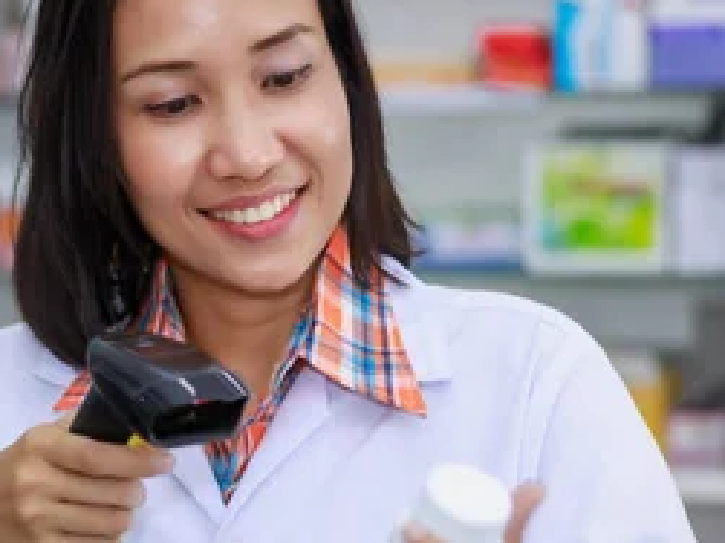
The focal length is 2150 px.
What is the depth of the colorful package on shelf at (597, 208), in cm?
350.4
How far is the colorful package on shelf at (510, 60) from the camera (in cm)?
353.1
